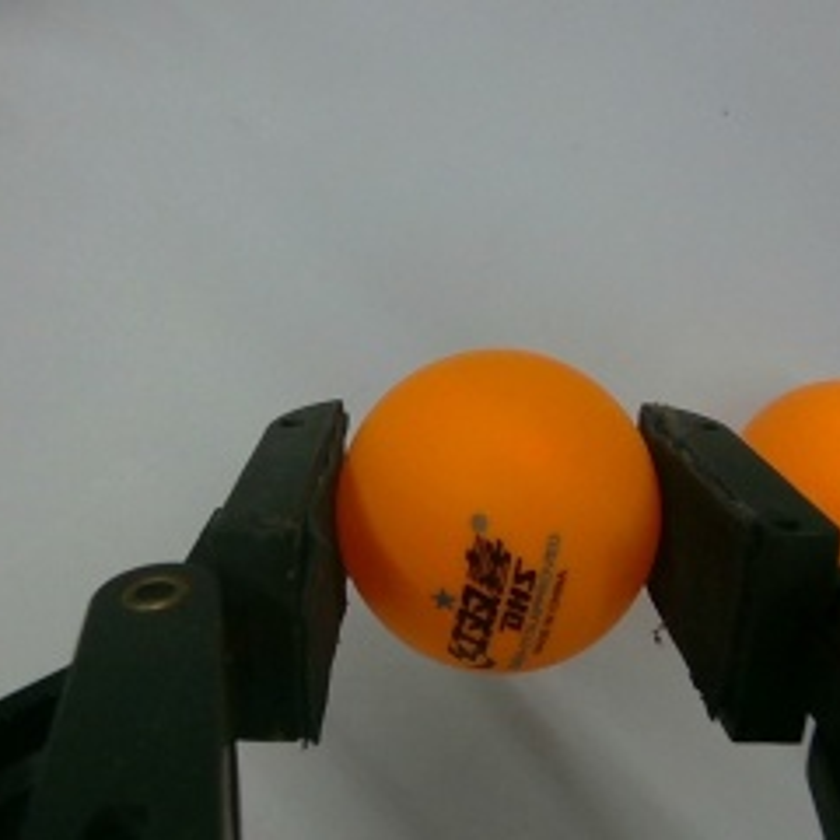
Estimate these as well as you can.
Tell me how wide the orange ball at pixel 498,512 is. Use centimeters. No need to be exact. 3cm
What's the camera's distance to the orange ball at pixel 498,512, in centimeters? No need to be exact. 7cm
